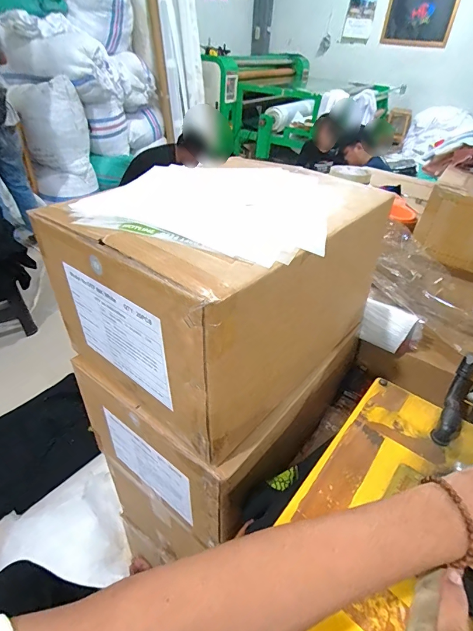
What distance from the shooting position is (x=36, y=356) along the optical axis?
176.4cm

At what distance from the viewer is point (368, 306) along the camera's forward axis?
2.407 ft

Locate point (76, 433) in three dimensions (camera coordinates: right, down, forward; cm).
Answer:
(-58.0, 42.8, 133.5)

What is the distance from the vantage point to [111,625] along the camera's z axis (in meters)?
0.21

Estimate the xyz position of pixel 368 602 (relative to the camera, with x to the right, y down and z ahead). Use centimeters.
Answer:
(12.6, 27.5, 35.3)

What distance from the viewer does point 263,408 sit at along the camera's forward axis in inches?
20.36

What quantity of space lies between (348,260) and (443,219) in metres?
0.30

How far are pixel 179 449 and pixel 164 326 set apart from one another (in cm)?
20.5

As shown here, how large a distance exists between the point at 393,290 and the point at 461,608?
24.03 inches

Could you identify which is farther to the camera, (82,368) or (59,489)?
(59,489)

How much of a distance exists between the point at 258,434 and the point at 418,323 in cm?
37.4

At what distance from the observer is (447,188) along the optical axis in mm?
677

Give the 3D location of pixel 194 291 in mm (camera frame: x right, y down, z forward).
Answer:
(-40, -22, 345)

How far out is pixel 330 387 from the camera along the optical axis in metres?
0.71

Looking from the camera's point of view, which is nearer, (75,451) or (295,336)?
(295,336)

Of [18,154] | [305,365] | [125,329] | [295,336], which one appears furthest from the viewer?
[18,154]

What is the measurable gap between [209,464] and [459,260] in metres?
0.61

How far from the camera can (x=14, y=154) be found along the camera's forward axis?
2.23 m

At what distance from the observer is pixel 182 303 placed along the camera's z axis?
354 mm

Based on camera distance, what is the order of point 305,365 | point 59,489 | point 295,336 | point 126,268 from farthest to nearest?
point 59,489, point 305,365, point 295,336, point 126,268

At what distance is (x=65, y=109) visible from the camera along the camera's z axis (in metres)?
2.29

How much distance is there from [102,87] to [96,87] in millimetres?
53

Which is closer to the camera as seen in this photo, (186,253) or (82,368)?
(186,253)
